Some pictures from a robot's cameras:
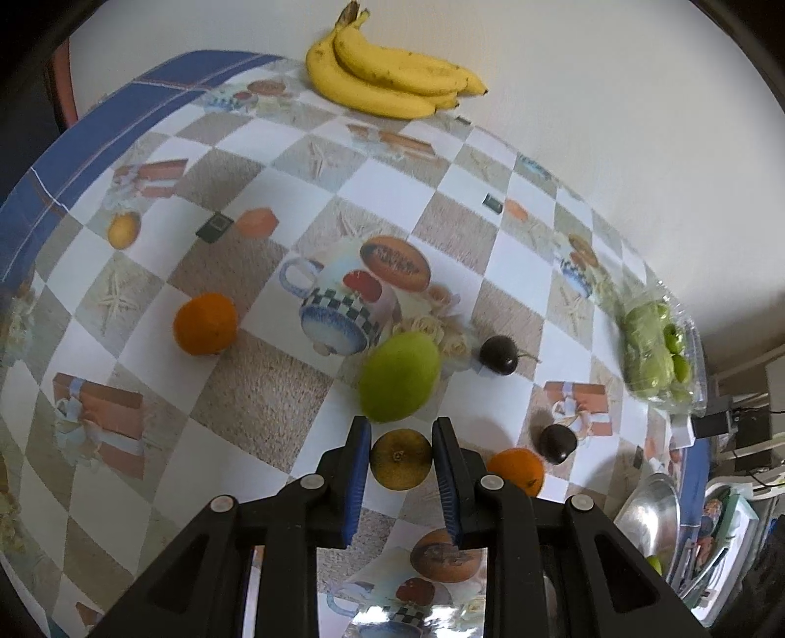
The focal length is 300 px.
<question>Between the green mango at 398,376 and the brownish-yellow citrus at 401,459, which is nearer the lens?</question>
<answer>The brownish-yellow citrus</answer>
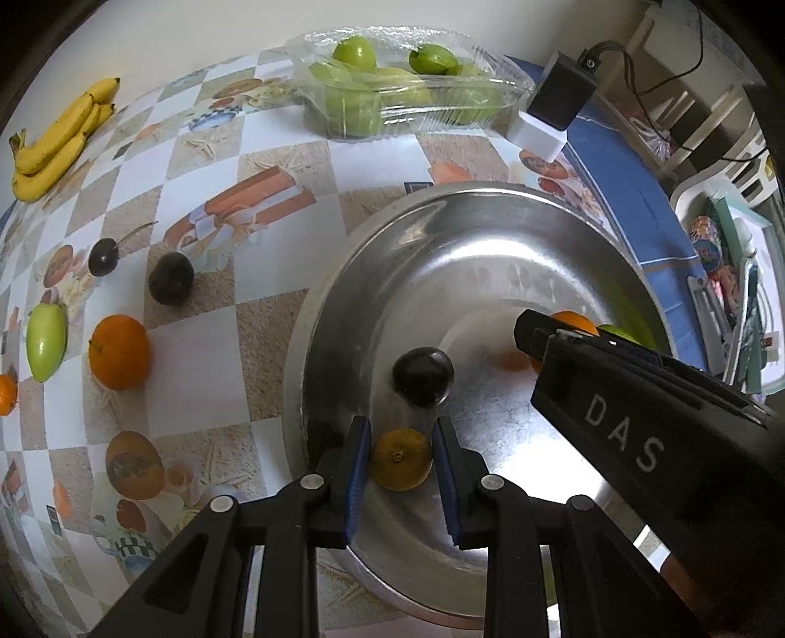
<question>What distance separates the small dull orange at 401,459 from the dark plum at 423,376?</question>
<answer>36 millimeters</answer>
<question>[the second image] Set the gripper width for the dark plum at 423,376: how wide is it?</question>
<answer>27 millimeters</answer>
